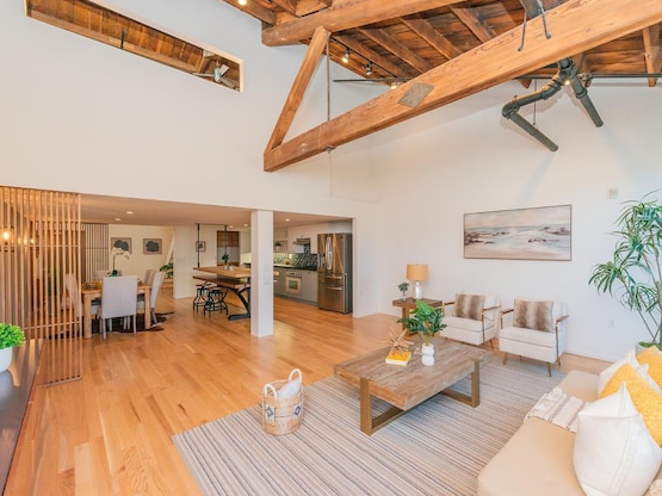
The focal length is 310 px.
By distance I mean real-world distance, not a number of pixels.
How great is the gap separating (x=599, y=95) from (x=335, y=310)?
5945mm

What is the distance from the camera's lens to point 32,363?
233 centimetres

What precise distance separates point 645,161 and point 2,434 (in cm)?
617

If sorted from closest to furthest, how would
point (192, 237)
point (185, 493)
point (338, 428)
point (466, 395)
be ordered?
point (185, 493), point (338, 428), point (466, 395), point (192, 237)

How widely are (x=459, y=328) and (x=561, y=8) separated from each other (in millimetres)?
3716

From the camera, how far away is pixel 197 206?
484 centimetres

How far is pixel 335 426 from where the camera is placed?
2.70 metres

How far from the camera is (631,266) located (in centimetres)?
379

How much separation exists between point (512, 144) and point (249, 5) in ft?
14.7

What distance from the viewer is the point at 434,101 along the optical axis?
8.82 feet

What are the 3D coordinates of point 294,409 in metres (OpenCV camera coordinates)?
(-0.30, 1.34, 2.61)

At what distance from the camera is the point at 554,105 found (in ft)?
14.7

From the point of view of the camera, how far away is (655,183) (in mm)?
3690

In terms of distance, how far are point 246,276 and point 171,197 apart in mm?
2557

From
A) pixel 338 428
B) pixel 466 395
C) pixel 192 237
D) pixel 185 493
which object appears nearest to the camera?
pixel 185 493

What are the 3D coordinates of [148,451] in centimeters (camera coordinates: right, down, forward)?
(-136, 153, 244)

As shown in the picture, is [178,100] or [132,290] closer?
[178,100]

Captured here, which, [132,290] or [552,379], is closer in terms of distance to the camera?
[552,379]

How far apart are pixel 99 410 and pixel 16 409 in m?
1.71

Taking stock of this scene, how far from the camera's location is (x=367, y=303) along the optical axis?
700 centimetres

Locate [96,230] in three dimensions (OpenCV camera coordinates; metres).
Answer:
(-7.54, -0.56, 10.54)

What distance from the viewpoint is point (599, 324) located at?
4119 mm
